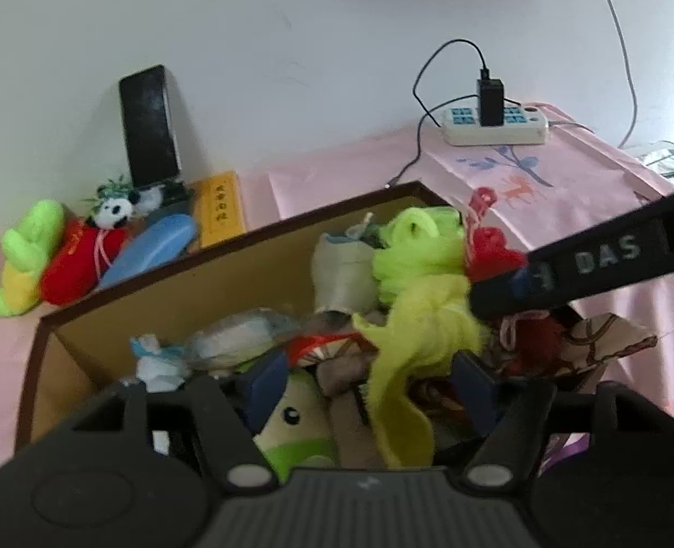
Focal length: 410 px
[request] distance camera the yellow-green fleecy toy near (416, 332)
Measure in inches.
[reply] 7.2 in
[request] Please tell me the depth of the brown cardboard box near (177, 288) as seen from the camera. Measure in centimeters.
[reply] 28.3 cm
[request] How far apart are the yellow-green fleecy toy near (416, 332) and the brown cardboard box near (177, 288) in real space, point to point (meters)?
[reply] 0.183 m
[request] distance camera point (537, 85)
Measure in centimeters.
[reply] 63.6 cm
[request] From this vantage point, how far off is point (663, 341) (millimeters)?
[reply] 257 mm
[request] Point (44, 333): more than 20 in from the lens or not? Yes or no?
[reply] no
